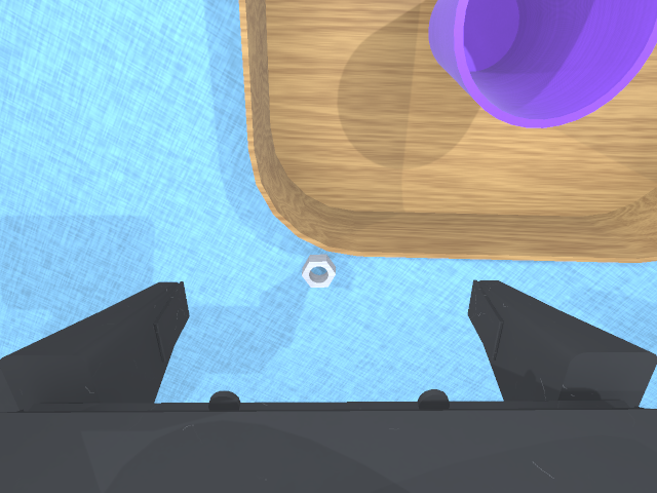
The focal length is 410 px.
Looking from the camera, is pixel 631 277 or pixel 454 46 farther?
pixel 631 277

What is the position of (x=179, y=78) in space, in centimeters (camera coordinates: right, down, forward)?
(-8.1, -9.1, 22.3)

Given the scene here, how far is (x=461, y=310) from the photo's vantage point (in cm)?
29.1

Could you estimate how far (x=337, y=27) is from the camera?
0.209 m

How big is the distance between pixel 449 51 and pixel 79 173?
0.218 metres

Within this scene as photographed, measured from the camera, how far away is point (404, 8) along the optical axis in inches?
8.08

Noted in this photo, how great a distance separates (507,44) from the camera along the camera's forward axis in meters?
0.208

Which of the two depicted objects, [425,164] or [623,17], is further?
[425,164]

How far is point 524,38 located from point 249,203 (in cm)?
17.1

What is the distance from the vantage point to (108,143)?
0.785 feet

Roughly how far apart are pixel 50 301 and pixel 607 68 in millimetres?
342

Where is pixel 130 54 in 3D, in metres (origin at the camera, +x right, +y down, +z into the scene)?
(-0.105, -0.101, 0.218)

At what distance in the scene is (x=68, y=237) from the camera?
10.50 inches

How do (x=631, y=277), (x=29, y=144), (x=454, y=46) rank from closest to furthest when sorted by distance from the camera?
(x=454, y=46)
(x=29, y=144)
(x=631, y=277)

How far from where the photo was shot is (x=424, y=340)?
0.303 m

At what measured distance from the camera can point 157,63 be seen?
0.721 ft

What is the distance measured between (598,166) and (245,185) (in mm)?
208
